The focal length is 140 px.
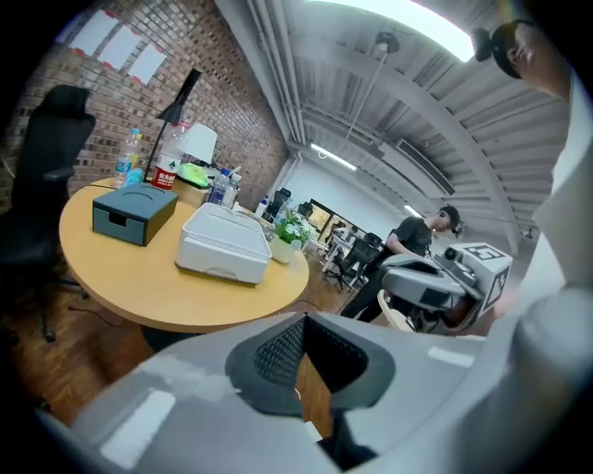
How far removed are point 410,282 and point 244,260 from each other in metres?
0.273

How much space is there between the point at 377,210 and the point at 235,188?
375.3 centimetres

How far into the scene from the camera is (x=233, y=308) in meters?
0.225

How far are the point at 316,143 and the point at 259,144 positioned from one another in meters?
1.501

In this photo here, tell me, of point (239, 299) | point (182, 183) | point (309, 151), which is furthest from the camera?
point (309, 151)

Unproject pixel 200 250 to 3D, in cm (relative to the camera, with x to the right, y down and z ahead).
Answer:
(-18.2, 2.6, 22.1)

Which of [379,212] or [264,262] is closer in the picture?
[264,262]

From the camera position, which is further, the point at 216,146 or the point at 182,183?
the point at 216,146

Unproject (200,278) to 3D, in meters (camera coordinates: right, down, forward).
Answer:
(-0.201, 0.084, 0.239)

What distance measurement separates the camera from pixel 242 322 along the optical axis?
0.211 meters

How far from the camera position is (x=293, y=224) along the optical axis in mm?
463

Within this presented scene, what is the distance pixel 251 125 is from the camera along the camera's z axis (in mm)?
1830

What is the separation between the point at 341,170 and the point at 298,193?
4.192ft

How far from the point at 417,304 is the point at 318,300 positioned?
6.645ft

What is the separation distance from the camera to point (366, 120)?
1.848 m

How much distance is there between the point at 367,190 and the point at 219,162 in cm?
335.4

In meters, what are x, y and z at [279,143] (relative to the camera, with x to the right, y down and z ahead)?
(-0.497, -2.158, 2.885)

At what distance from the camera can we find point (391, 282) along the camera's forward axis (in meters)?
0.118

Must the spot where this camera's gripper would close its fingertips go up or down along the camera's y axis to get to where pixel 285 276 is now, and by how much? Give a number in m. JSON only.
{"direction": "down", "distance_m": 0.077}

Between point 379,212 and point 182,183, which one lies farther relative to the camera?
point 379,212

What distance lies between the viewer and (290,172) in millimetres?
3618

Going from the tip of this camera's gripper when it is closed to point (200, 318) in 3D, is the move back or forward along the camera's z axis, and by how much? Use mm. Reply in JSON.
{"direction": "forward", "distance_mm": 59}

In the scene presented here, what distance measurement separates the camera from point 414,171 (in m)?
1.905

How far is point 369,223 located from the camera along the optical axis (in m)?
3.570

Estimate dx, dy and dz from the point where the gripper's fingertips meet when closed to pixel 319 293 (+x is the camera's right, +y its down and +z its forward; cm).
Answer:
(28.4, 85.9, 198.8)

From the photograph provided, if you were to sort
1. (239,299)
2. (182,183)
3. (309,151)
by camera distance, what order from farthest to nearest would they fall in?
(309,151)
(182,183)
(239,299)

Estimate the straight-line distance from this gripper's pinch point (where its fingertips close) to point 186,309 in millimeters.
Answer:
204
